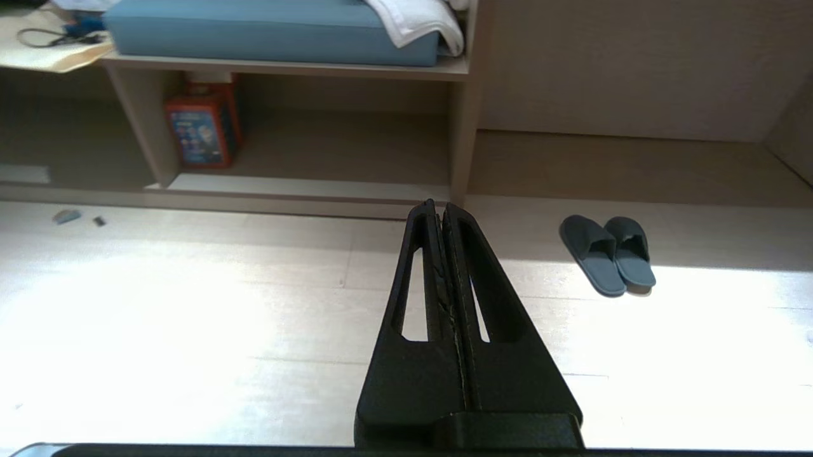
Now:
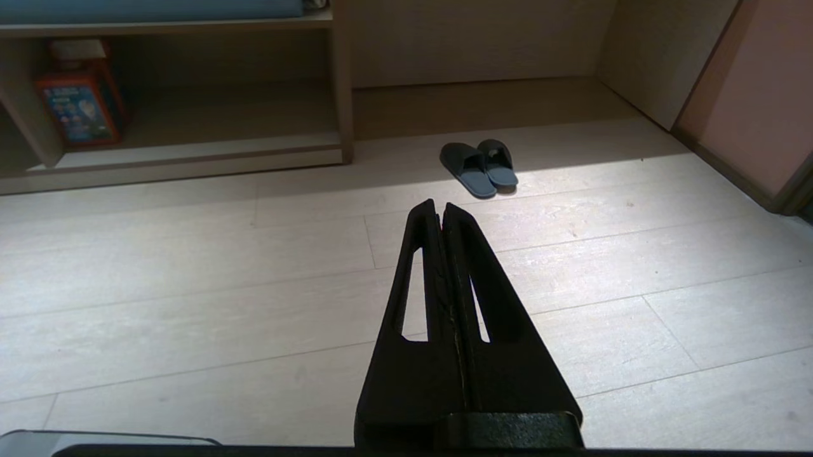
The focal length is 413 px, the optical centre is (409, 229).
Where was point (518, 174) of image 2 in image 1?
[656, 270]
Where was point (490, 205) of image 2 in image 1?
[614, 306]
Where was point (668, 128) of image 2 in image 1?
out of view
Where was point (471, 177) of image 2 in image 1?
[596, 265]
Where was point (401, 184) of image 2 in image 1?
[511, 259]
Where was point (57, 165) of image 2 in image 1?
[170, 185]
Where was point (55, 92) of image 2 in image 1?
[180, 117]
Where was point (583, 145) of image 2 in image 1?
[744, 240]
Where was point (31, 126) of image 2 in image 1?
[154, 148]
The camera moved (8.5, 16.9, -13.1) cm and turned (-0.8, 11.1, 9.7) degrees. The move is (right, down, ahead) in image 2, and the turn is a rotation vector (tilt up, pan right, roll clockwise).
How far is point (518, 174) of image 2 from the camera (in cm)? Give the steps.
Match in image 1: (656, 270)
Lens distortion: small
Without the rotation = (656, 270) rotated by (0.8, -11.1, -9.7) degrees = (560, 229)
Shift in y = 229 − 174 = 55 px
Pixels from centre = 229 − 229 = 0 px
Depth = (focal length × move down − pixels from centre × move ahead) ÷ shift = (413 × 16.9 − 0 × (-13.1)) ÷ 55 = (6979.7 − 0) ÷ 55 = 6979.7 ÷ 55 = 126.9 cm
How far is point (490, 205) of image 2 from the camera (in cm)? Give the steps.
Match in image 1: (614, 306)
Lens distortion: small
Without the rotation = (614, 306) rotated by (0.8, -11.1, -9.7) degrees = (531, 268)
Shift in y = 268 − 205 = 63 px
Pixels from centre = 268 − 229 = 39 px
Depth = (focal length × move down − pixels from centre × move ahead) ÷ shift = (413 × 16.9 − 39 × (-13.1)) ÷ 63 = (6979.7 − (-510.9)) ÷ 63 = 7490.6 ÷ 63 = 118.9 cm
